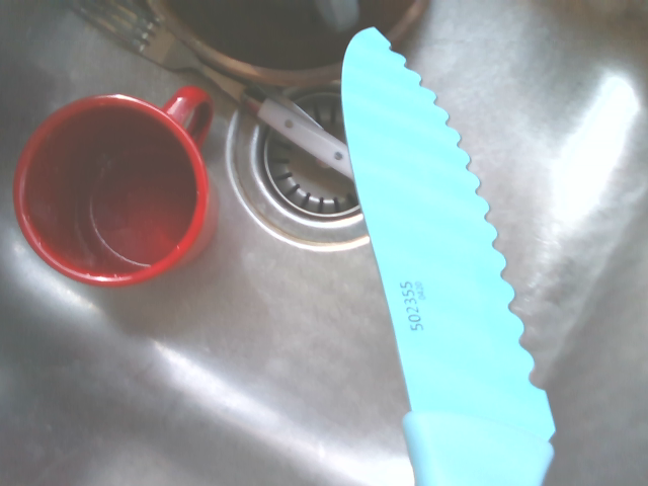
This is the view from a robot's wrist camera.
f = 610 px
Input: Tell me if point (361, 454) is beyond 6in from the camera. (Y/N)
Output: Y
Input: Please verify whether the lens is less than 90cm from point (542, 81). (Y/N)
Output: Y
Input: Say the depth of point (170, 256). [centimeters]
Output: 29.9cm
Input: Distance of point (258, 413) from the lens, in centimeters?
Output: 36.3cm
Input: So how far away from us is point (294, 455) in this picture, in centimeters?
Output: 35.5cm
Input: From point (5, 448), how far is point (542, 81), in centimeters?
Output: 38.3cm
